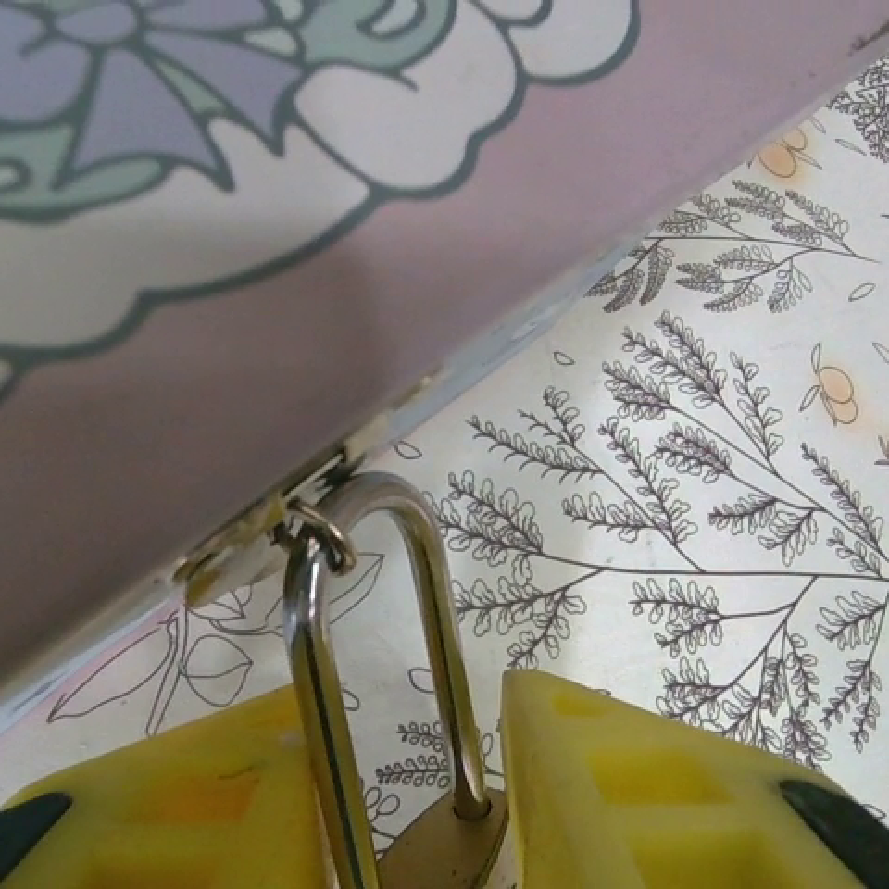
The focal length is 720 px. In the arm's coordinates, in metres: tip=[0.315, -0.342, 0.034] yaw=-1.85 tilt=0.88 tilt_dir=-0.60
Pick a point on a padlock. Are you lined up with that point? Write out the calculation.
Padlock: at (450, 843)
Where the gripper would land, going straight down: (388, 711)
Offset right in the picture ≈ 0.009 m
Offset up in the picture ≈ -0.018 m
Picture right, in the arm's axes = (cos(yaw), sin(yaw)) = (cos(-1.85), sin(-1.85)) = (-0.276, -0.961)
Picture up, in the arm's axes = (-sin(yaw), cos(yaw)) = (0.961, -0.276)
Move = offset right × picture right + offset up × picture up = 0.009 × (-0.276, -0.961) + (-0.018) × (0.961, -0.276) = (-0.020, -0.004) m
Goal = tip + move = (0.315, -0.342) + (-0.020, -0.004) = (0.295, -0.346) m
Distance to move = √((-0.020)² + (-0.004)²) = 0.02040 m
Lined up (within 0.02 m)? 0.02040 ≥ 0.02, so no
